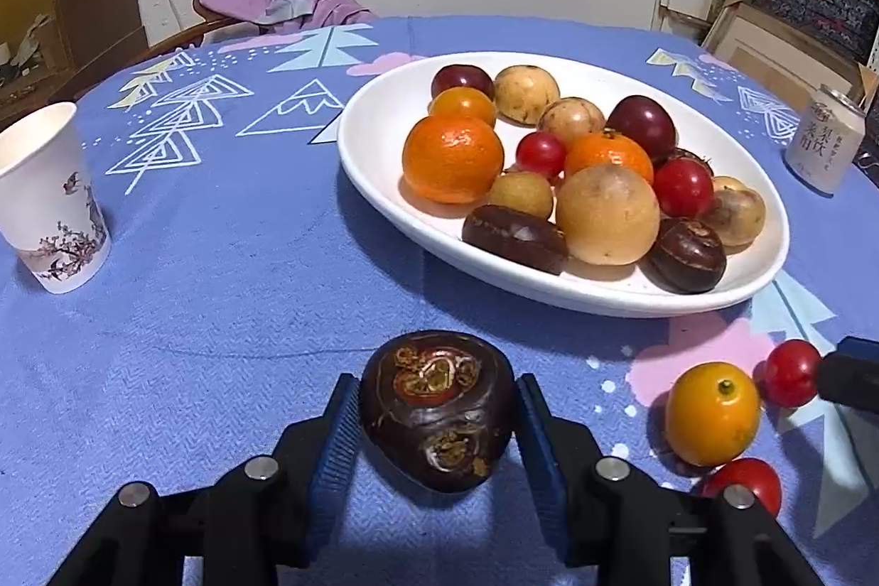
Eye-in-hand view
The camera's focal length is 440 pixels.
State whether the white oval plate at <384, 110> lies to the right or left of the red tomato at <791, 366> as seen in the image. left
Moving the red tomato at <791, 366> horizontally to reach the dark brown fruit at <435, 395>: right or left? left
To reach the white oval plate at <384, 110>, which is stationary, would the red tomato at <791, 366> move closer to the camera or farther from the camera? farther
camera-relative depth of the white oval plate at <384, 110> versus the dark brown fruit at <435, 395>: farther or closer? farther
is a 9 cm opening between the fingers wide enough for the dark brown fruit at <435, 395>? yes
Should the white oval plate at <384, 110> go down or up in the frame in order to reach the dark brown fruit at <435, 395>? down
